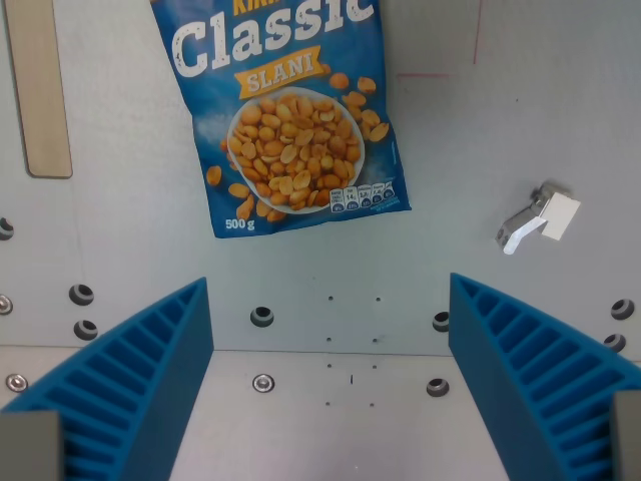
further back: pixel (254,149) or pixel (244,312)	pixel (244,312)
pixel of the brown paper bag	not in the image
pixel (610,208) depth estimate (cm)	42.0
